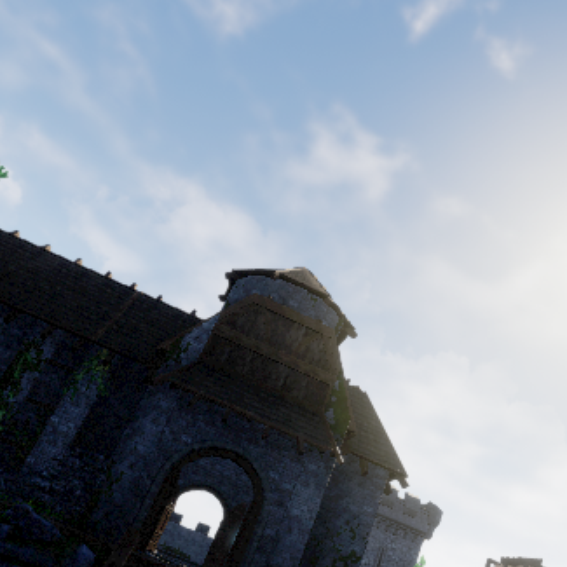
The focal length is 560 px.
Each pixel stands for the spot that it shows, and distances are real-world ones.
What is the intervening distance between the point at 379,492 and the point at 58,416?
11867mm

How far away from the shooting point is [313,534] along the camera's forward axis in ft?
63.1

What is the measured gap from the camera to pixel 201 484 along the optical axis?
27103mm

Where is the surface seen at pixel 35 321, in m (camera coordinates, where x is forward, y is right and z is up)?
(20.96, -8.79, -1.59)

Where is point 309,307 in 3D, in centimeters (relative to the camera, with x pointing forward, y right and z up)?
(2356, 118, -121)

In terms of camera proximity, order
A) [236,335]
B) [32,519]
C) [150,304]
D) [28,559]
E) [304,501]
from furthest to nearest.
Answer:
[150,304] → [236,335] → [304,501] → [32,519] → [28,559]

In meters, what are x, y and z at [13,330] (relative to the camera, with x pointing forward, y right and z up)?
(20.68, -9.46, -1.88)

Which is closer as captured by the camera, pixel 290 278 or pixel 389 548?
pixel 290 278

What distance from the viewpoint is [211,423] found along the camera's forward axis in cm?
1746

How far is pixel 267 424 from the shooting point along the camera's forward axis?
16966 millimetres

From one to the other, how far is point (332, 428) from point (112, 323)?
30.5 ft

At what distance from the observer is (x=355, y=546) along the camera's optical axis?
19.3 m

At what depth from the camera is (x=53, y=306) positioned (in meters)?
21.2

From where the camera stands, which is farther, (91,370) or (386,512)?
(386,512)

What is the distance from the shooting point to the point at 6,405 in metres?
19.2

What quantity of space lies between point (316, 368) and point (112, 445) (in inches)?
300

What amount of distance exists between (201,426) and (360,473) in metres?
6.93

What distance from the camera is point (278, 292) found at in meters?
23.6

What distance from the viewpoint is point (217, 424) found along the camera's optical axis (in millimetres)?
17455

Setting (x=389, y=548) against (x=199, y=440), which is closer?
(x=199, y=440)

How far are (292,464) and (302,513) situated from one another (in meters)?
1.55

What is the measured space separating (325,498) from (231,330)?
7238mm

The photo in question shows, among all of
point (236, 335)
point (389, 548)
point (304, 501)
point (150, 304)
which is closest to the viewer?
point (304, 501)
